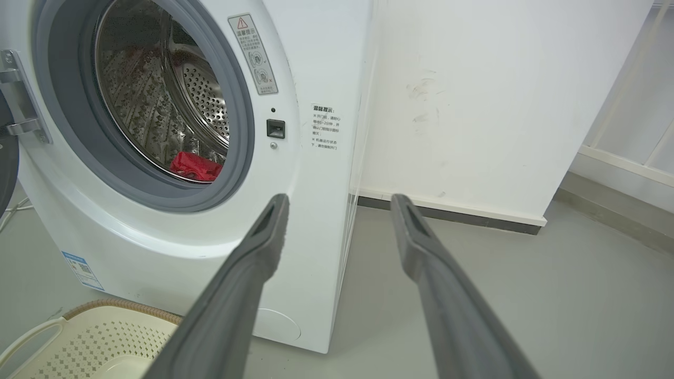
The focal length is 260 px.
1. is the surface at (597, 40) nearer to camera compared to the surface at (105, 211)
Nope.
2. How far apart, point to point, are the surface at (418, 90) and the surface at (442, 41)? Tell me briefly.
I get 14.5 cm.
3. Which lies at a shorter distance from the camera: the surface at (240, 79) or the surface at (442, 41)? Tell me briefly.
That would be the surface at (240, 79).
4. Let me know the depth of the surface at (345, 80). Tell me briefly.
26.0 cm or so.
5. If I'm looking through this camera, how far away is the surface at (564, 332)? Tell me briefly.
Roughly 61.3 cm.
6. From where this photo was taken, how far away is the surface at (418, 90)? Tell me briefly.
81.3 cm from the camera.
